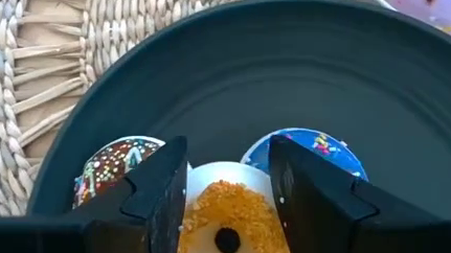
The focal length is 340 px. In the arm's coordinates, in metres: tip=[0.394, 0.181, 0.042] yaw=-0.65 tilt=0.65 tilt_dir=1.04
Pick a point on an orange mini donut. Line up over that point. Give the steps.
Orange mini donut: at (222, 213)
Where the gripper would land: (231, 159)
Gap right in the image ≈ -0.002 m
Gap up in the image ≈ -0.018 m
Image right, in the arm's axes = (cos(yaw), sin(yaw)) = (cos(-0.65), sin(-0.65)) = (0.796, -0.605)
Image up, in the arm's axes = (-sin(yaw), cos(yaw)) = (0.605, 0.796)
Move = gap right × image right + gap up × image up = -0.002 × (0.796, -0.605) + (-0.018) × (0.605, 0.796) = (-0.012, -0.013) m
Goal = tip + move = (0.394, 0.181) + (-0.012, -0.013) = (0.382, 0.168) m
Distance to move = √((-0.012)² + (-0.013)²) = 0.018 m
Lined up before the move (within 0.02 m)? 0.018 < 0.02, so yes
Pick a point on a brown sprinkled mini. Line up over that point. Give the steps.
Brown sprinkled mini: at (111, 169)
Where the gripper would land: (231, 159)
Gap right in the image ≈ -0.045 m
Gap up in the image ≈ -0.004 m
Image right, in the arm's axes = (cos(yaw), sin(yaw)) = (cos(-0.65), sin(-0.65)) = (0.796, -0.605)
Image up, in the arm's axes = (-sin(yaw), cos(yaw)) = (0.605, 0.796)
Move = gap right × image right + gap up × image up = -0.045 × (0.796, -0.605) + (-0.004) × (0.605, 0.796) = (-0.038, 0.024) m
Goal = tip + move = (0.394, 0.181) + (-0.038, 0.024) = (0.356, 0.205) m
Distance to move = √((-0.038)² + 0.024²) = 0.045 m
Lined up before the move (within 0.02 m)? 0.045 ≥ 0.02, so no
